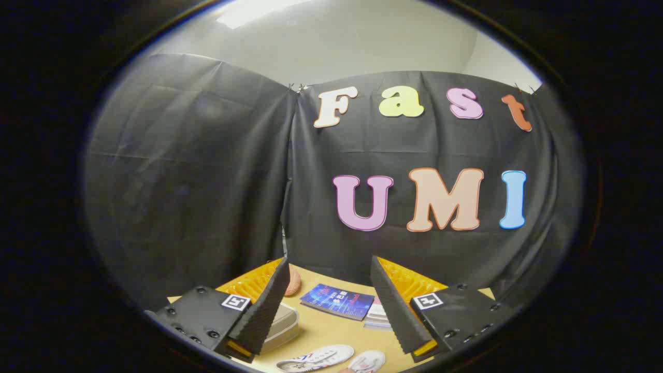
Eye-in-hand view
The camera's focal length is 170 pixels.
| depth to point [355, 242] | 85 centimetres |
| point [404, 201] camera range | 72 centimetres |
| depth reading for point [437, 87] | 60 centimetres |
| depth separation point [385, 157] to point [323, 113] | 19 centimetres |
